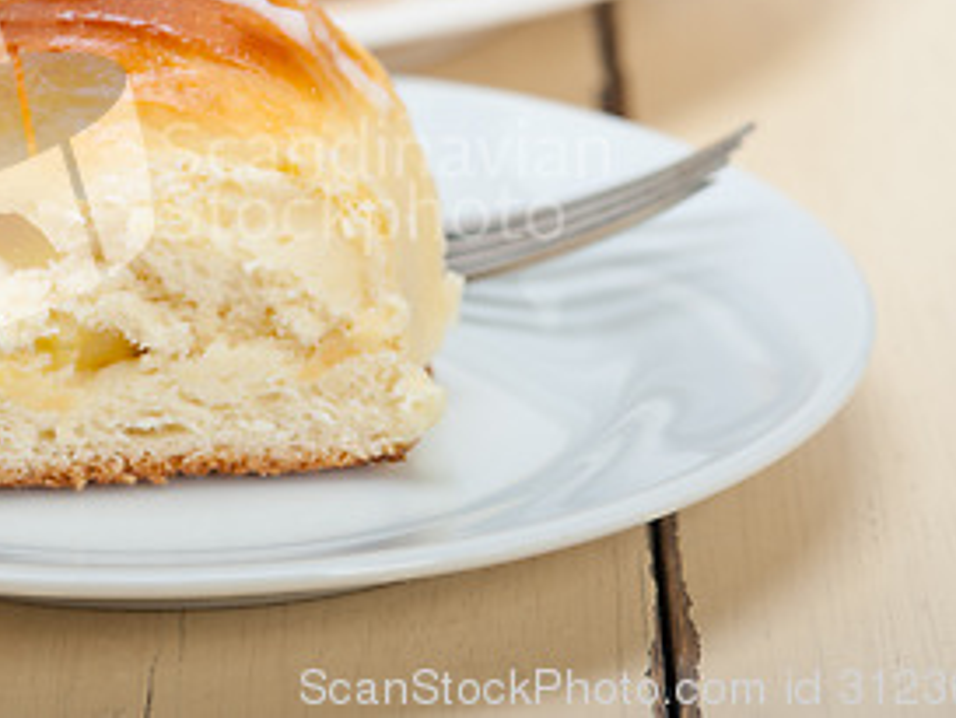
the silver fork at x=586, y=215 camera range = 18.1 in.
